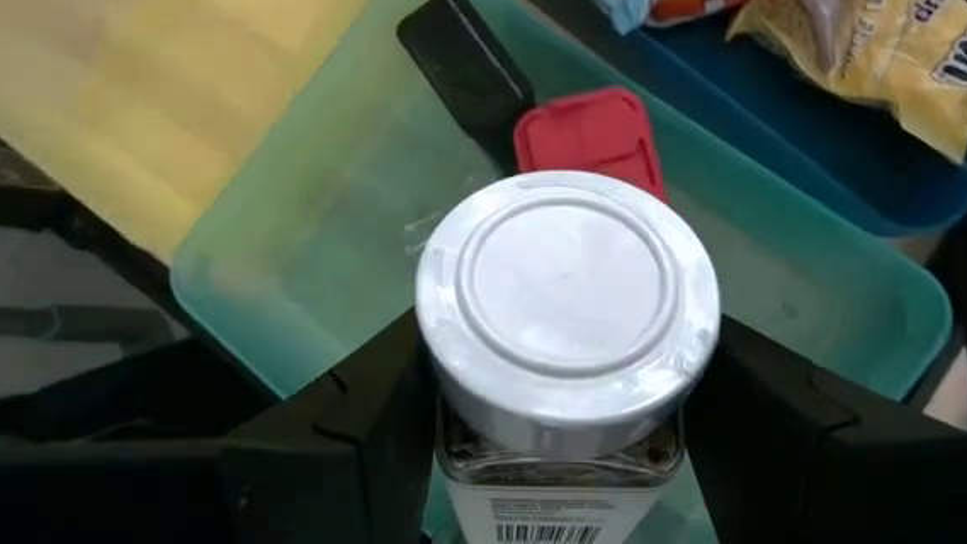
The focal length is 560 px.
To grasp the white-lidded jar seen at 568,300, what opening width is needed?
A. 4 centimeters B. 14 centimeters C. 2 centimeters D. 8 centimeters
A
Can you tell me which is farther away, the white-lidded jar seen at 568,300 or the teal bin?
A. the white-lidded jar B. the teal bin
B
